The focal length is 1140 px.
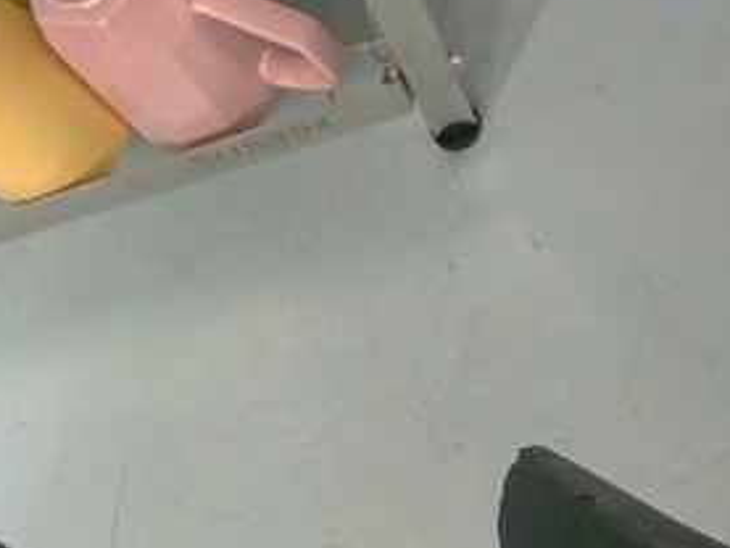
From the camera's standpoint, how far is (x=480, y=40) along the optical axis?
0.56 meters

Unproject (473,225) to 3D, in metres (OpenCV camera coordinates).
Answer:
(0.047, -0.022, 0.538)

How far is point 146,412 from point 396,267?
0.468 feet

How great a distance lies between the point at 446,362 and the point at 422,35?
0.15 meters

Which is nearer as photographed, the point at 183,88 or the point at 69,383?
the point at 183,88

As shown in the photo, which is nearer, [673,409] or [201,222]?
[673,409]

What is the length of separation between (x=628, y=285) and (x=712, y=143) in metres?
0.07

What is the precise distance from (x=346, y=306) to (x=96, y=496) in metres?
0.16

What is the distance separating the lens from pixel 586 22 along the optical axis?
55.0cm

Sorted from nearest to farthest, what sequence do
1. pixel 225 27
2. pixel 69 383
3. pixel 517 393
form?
pixel 225 27 → pixel 517 393 → pixel 69 383

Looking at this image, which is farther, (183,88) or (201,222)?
(201,222)

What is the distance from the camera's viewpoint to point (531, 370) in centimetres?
51.3

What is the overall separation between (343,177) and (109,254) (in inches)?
5.13

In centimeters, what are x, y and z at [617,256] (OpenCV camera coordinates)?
(10.6, -0.7, 51.6)

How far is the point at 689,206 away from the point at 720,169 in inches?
0.80

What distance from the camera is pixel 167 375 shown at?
55.8 cm

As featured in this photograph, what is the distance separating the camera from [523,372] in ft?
1.68

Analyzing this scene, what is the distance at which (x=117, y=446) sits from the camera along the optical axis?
0.56 metres

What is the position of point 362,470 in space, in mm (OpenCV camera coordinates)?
(-3, 90, 520)

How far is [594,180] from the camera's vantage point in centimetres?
52.8

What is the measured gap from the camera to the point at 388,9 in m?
0.44

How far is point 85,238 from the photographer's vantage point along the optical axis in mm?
593

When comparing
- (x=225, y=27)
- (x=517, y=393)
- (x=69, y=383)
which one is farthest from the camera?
(x=69, y=383)
